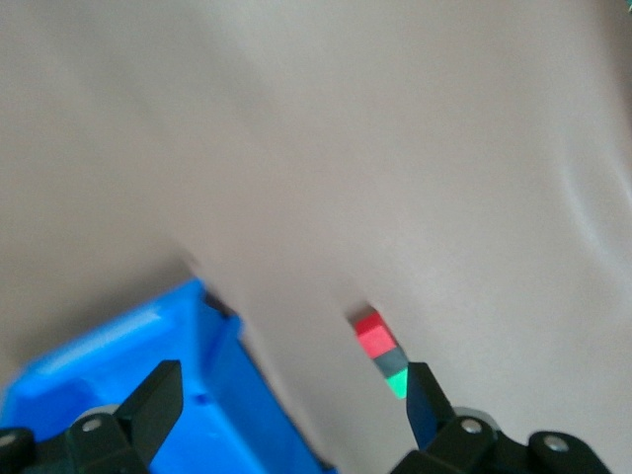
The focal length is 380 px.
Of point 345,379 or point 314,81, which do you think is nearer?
point 314,81

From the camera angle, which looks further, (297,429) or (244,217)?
(297,429)

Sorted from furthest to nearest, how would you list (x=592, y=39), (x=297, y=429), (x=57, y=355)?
1. (x=297, y=429)
2. (x=57, y=355)
3. (x=592, y=39)

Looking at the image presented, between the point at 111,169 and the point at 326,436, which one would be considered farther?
the point at 326,436

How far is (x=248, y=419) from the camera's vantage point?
37.2 cm

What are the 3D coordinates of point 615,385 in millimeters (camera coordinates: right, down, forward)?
(387, 188, 495)

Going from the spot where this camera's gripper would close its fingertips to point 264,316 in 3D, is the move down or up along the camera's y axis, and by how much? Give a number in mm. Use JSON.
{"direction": "down", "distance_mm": 32}

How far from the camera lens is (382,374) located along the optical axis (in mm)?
500

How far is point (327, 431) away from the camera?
1.722 ft

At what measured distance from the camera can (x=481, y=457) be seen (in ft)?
0.304

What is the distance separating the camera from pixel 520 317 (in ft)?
1.564

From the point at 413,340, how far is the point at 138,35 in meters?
0.470

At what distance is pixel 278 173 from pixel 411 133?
154 millimetres

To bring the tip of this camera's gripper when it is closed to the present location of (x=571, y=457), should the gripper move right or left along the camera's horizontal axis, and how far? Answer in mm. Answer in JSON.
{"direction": "right", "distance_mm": 70}

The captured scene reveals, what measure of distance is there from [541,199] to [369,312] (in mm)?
240

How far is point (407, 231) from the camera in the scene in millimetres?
454

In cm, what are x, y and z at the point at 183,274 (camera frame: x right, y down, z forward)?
(-16.7, 4.0, 46.9)

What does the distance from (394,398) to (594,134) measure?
0.392m

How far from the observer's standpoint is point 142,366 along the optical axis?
49.7cm

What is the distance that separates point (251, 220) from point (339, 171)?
0.118 metres

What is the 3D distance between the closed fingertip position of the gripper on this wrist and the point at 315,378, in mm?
360

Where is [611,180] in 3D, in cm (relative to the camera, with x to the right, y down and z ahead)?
(32.0, -6.7, 41.4)

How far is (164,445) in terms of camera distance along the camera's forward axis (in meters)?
0.530

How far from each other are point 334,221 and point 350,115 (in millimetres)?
121

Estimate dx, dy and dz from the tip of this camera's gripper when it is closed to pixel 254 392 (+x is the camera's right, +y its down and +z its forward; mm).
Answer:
(-61, 105, 257)

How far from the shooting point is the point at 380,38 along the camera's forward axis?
39.9cm

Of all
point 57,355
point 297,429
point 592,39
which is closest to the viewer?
point 592,39
